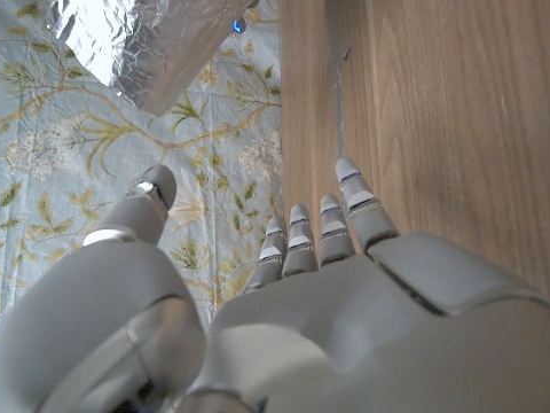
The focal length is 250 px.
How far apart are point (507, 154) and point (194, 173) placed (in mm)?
478

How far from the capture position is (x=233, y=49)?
0.635 m

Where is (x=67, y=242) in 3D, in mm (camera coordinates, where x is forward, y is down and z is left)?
(421, 58, 365)

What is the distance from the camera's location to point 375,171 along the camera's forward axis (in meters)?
0.299

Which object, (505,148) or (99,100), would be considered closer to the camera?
(505,148)

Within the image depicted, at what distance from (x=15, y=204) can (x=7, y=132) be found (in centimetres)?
13.2

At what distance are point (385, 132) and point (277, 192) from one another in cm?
33.8

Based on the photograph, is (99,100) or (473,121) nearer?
(473,121)

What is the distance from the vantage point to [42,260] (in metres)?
0.406

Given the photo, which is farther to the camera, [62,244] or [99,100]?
[99,100]

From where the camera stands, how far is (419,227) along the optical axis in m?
0.239

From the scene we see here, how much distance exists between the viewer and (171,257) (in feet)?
1.559

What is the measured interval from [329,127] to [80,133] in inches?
18.43

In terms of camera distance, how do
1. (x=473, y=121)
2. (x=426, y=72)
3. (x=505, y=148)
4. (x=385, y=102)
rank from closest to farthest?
(x=505, y=148) → (x=473, y=121) → (x=426, y=72) → (x=385, y=102)

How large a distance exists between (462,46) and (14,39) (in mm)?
759

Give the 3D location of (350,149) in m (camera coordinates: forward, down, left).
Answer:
(0.349, -0.069, -0.099)

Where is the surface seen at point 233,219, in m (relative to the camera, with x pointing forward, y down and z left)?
(0.543, 0.027, 0.092)

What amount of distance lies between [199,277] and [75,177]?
289 mm

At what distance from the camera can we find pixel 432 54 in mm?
232

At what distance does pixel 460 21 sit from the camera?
20.9 centimetres

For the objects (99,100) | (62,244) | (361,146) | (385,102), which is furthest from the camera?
(99,100)

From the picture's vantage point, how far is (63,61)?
0.507m

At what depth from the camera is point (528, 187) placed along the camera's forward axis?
0.166 metres
